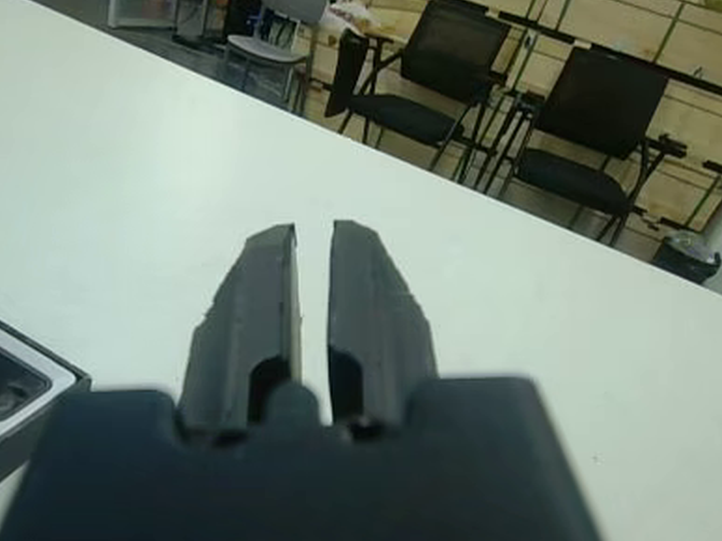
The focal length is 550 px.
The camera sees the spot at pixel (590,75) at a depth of 2286 millimeters.
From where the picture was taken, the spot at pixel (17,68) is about 542 millimeters away.
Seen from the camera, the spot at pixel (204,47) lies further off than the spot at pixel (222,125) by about 2930 millimeters.
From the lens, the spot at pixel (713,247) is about 2348 millimeters away.
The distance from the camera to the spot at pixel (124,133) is 487 millimeters.
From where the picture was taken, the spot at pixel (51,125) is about 454 millimeters away.
